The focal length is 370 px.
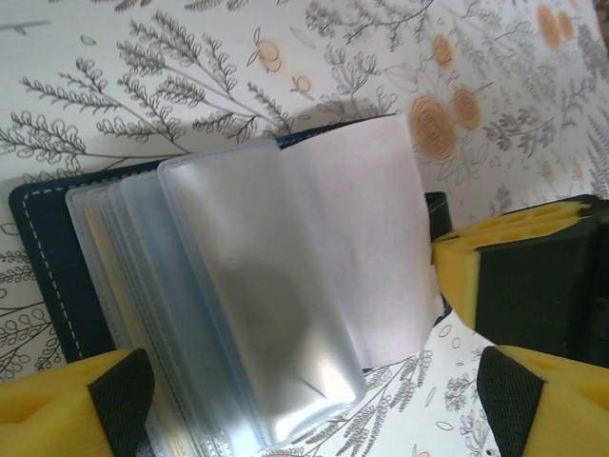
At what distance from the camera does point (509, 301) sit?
0.137 metres

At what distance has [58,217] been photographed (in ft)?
0.353

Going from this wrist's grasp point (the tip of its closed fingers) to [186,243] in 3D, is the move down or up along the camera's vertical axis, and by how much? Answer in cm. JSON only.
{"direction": "up", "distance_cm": 3.0}

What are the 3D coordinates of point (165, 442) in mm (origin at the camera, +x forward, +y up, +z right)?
(116, -67, -45)

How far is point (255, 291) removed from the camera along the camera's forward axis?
0.111m

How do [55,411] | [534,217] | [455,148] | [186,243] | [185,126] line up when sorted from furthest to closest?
[455,148], [534,217], [185,126], [186,243], [55,411]

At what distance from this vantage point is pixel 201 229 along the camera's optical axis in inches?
4.13

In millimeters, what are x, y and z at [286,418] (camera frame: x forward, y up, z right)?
(113, -58, -6)

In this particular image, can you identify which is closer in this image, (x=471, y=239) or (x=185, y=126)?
(x=185, y=126)

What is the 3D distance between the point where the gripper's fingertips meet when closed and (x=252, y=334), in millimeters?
25

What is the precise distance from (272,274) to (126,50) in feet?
0.301

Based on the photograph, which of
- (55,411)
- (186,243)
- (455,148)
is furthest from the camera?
(455,148)

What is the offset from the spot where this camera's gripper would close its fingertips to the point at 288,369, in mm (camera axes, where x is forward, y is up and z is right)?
(20, -9, -8)

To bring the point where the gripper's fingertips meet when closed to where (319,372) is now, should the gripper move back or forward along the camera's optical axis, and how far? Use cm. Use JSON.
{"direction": "forward", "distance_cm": 2.5}

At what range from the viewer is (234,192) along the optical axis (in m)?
0.111

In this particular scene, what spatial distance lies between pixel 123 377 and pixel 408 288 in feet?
0.353

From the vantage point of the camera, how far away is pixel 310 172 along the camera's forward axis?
14.3 centimetres

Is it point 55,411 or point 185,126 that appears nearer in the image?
point 55,411

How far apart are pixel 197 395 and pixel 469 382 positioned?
0.514ft

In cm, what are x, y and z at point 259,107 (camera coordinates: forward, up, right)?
(15.2, 5.0, -2.0)

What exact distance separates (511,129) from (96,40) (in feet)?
0.856

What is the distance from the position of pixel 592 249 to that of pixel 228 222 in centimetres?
11.6

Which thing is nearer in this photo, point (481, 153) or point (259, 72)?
point (259, 72)

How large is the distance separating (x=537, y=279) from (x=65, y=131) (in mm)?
163

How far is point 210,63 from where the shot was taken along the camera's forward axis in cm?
14.3

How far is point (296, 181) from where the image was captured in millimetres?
141

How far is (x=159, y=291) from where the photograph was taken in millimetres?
106
